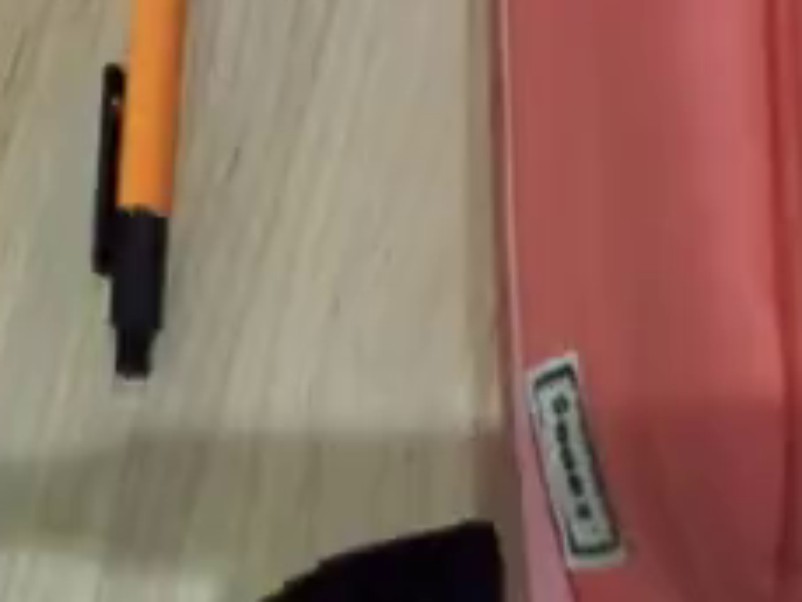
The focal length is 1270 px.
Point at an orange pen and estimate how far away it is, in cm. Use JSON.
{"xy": [145, 85], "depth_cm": 25.9}
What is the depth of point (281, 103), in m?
0.268
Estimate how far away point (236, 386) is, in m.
0.262
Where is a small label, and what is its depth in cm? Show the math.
Pixel: (558, 397)
Opposite edges: (546, 360), (597, 564)
Span in pixels = √((597 − 546)² + (564 − 360)²) = 210 px
Real span ≈ 3.6 cm
Depth = focal length × real span / span in pixels = 1270 × 3.6 / 210 = 21.8 cm
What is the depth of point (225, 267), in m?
0.264
